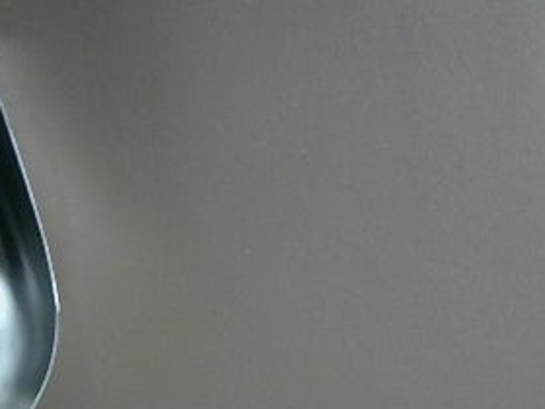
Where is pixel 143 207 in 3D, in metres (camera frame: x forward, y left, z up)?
(0.307, 0.044, -0.001)

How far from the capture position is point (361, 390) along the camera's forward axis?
31.7 cm

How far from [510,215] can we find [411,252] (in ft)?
0.122

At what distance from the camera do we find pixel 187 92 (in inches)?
12.02

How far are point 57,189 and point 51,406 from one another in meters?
0.075

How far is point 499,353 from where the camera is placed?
1.046ft

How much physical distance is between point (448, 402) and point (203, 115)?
134 mm

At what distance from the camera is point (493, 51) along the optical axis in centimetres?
31.0

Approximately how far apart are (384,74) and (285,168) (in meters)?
0.046

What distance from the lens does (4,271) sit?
0.280m

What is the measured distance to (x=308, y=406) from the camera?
1.037 feet

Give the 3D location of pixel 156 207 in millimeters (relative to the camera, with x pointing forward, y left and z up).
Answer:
(308, 39, -1)

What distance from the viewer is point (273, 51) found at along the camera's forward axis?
1.004ft

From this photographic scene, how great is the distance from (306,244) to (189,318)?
48 mm

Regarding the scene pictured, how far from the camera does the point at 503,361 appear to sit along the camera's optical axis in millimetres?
319

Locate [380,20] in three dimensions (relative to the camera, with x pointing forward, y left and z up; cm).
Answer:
(30.7, -3.6, 6.1)

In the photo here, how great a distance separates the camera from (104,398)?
1.022 ft

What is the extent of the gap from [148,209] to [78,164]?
27 millimetres
